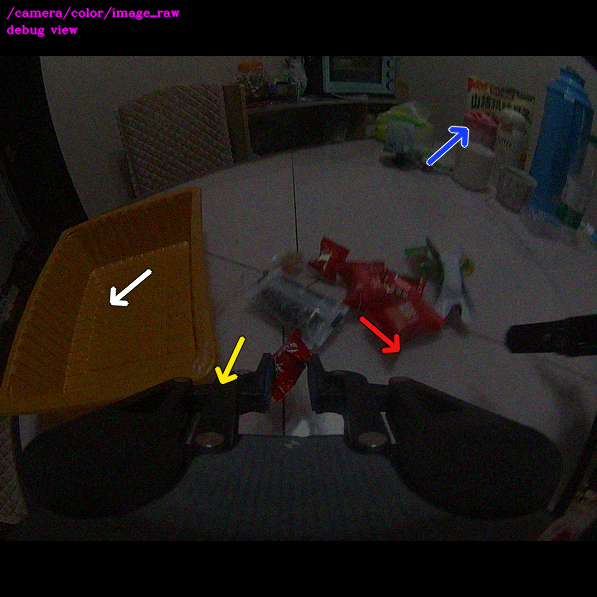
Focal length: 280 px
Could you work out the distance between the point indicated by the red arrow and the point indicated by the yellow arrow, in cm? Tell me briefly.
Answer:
The distance is about 16.0 cm.
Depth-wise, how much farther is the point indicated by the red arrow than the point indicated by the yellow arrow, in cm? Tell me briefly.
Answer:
About 11.5 cm further away.
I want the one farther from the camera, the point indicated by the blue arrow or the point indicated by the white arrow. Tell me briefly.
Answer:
The point indicated by the blue arrow lies farther out.
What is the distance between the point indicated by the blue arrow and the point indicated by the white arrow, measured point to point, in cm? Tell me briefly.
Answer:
Somewhere around 74.8 cm.
